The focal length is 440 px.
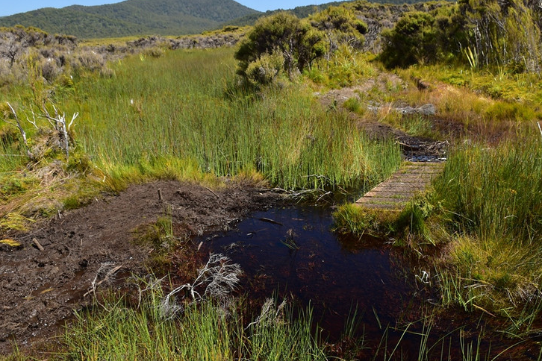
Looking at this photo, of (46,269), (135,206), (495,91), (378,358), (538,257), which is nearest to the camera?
(378,358)

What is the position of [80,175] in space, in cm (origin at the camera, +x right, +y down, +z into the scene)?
(-262, -9, 659)

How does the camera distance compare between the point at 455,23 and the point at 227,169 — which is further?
the point at 455,23

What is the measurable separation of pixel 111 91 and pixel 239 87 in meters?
3.10

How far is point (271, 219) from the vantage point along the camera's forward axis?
573 centimetres

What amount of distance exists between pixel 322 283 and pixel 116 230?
2418mm

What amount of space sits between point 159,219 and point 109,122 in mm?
3370

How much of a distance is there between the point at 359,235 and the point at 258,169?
2.73m

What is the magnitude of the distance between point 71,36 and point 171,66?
19791mm

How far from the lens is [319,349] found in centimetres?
314

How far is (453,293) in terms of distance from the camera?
3.69m

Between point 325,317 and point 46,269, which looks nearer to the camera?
point 325,317

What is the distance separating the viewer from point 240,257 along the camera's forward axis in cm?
475

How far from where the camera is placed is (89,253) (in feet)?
15.6

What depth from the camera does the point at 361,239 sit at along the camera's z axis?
4994mm

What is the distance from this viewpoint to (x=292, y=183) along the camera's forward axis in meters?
6.80

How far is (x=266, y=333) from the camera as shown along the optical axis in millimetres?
3066

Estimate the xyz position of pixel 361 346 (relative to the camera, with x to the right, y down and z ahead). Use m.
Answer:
(0.66, 1.19, 3.20)

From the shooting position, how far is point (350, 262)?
178 inches

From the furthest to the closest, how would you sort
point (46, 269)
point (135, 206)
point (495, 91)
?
point (495, 91) → point (135, 206) → point (46, 269)

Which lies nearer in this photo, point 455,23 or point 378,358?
point 378,358

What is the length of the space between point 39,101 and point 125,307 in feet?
21.9

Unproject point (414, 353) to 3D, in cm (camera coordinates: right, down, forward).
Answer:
(102, 123, 309)
